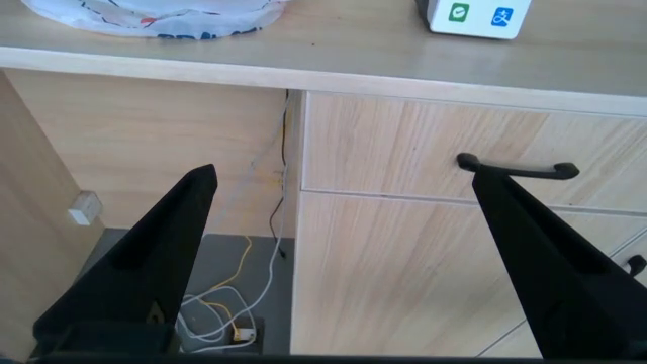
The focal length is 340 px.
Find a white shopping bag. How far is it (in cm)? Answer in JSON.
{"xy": [162, 15], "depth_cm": 29.4}
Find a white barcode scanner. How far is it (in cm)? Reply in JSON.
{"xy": [475, 16], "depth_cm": 34.7}
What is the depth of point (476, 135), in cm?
33.2
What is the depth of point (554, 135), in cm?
33.2
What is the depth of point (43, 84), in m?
0.843
